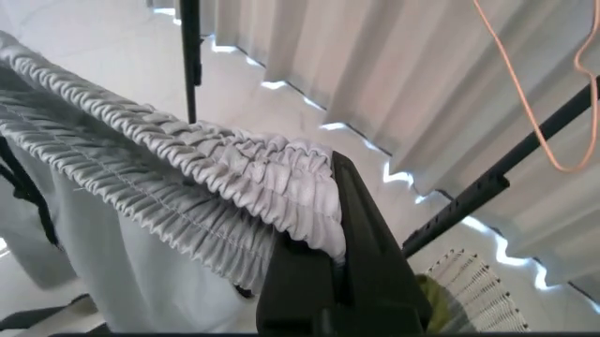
For this image, is the spot at pixel 402,144 less than 1 m away from the camera?
Answer: No
Please tell me whether the spot at pixel 324,60 or the spot at pixel 481,134 is farther from the camera.
Answer: spot at pixel 324,60
Need the closer of the spot at pixel 449,91 and the spot at pixel 29,285 to the camera.
Answer: spot at pixel 29,285
Report the depth value at the spot at pixel 461,294. I need it in meters. No need to be exact. Number only.
Answer: 0.79
Let me know the depth of the spot at pixel 248,53. I need it in meters. No need to be exact. Number only.
Answer: 1.74
Give the 3D distance separating the spot at pixel 481,134 and the spot at pixel 248,53. I need it in meters. No need to be exact. Number only.
Answer: 1.27
dist the spot at pixel 29,285 to the spot at pixel 402,144 in meters? No need to be exact. Number only.
Answer: 1.46
